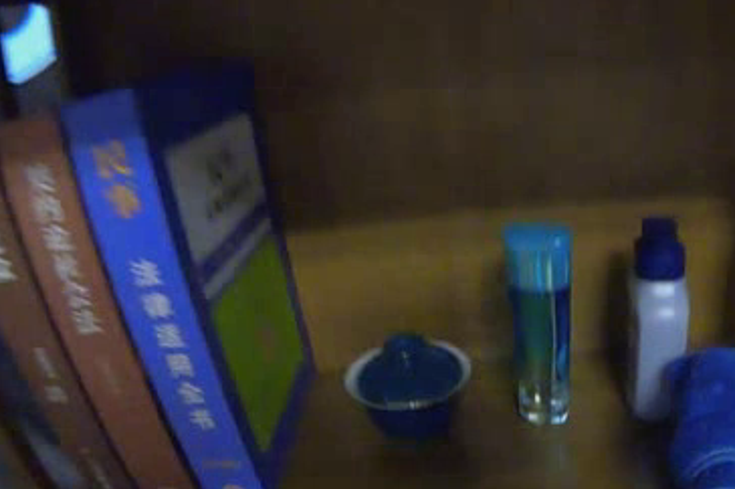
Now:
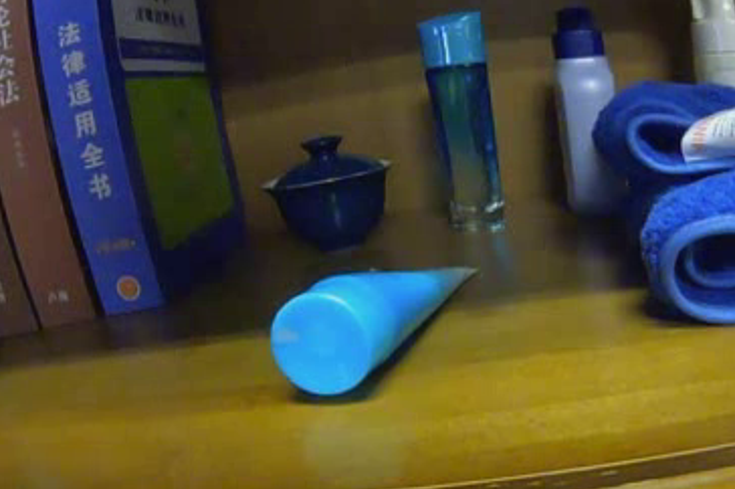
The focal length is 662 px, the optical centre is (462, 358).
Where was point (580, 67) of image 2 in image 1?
[660, 294]
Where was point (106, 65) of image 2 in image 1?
[187, 293]
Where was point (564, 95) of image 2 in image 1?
[640, 312]
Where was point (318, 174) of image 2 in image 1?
[401, 387]
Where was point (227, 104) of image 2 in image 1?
[294, 252]
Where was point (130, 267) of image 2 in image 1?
[235, 478]
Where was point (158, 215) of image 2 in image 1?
[253, 422]
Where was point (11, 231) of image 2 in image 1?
[110, 438]
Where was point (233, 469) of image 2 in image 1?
out of view
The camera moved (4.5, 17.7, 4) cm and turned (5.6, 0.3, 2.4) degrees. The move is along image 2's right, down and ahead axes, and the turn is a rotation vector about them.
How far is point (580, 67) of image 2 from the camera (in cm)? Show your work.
In image 1: (660, 294)
Lens distortion: too large to triangulate
Depth ≈ 34.2 cm
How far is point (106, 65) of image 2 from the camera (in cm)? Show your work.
In image 1: (187, 293)
Lens distortion: too large to triangulate
Depth ≈ 26.9 cm
